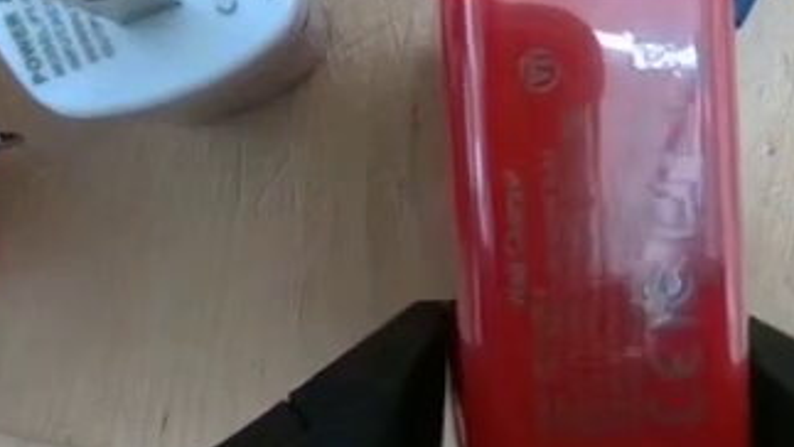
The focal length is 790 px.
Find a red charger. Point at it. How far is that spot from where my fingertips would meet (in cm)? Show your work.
Where the fingertips would meet: at (564, 328), depth ≈ 10.9 cm
Red charger: at (601, 251), depth ≈ 7.6 cm
Ahead = object depth - fingertip depth = 7.6 - 10.9 = -3.3 cm
Right of the fingertips ≈ 0.0 cm
Down from the fingertips ≈ -1.3 cm
Total distance = √(ahead² + right² + down²) = √((-3.3)² + 0.0² + (-1.3)²) = 3.5 cm
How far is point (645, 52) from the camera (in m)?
0.075
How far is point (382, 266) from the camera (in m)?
0.115
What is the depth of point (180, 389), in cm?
11.4
